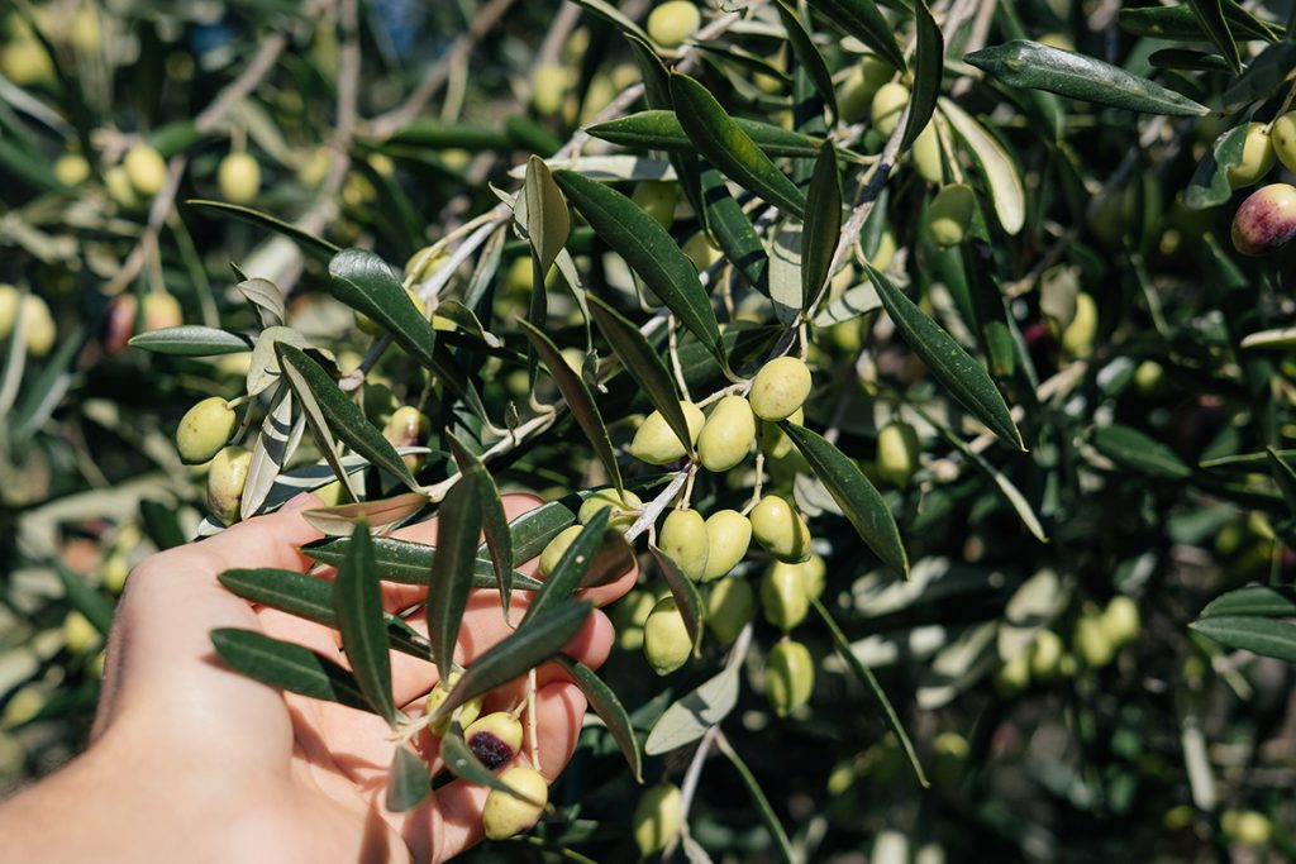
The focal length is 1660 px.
<question>Looking at the picture, what's the actual width of the narrow green leaf located at 1080,77? Measure in mm. Just the number.</question>
<answer>11</answer>
<question>Along the viewing direction, how far away is the narrow green leaf located at 1080,77? Measure in mm. Just the number.</question>
<answer>441</answer>
<question>how long is the thing, the narrow green leaf located at 1080,77
Measure in mm. Just the number.</question>
<answer>66</answer>
<question>Report the point-to-point distance between the narrow green leaf located at 1080,77 and the pale yellow-green olive located at 227,482. Measure in mm. Just the number.</question>
<answer>255</answer>
<question>Along its longest axis, how long is the pale yellow-green olive located at 227,482? Measure in mm. Just the number.</question>
<answer>21</answer>
